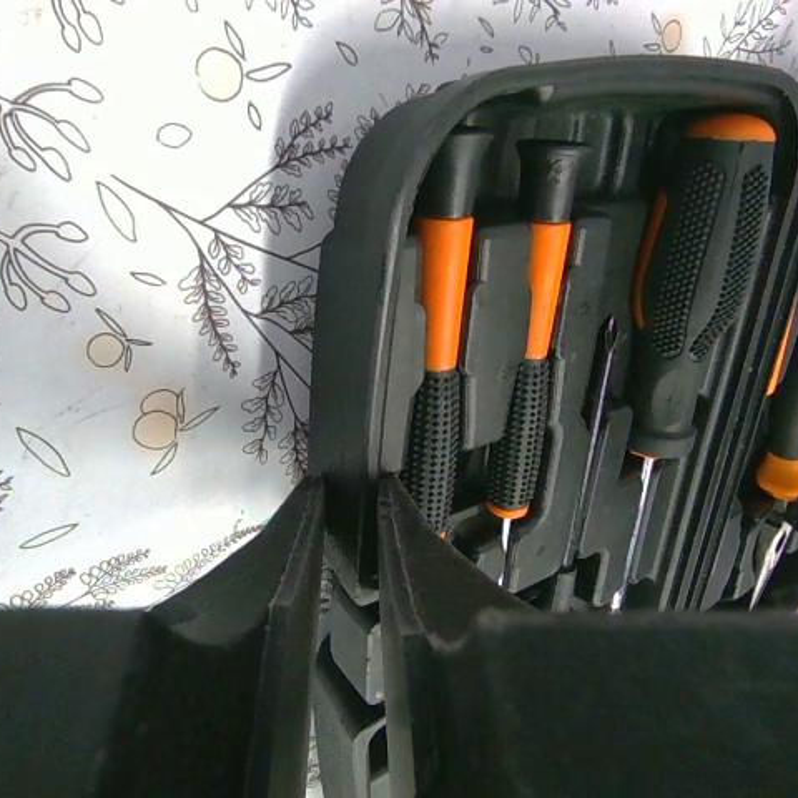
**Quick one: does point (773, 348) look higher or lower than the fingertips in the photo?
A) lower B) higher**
B) higher

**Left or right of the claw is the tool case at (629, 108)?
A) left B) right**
B) right

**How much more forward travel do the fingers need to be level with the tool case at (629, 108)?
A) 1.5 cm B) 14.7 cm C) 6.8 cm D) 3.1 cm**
C) 6.8 cm

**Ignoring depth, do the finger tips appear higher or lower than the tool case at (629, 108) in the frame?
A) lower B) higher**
A) lower

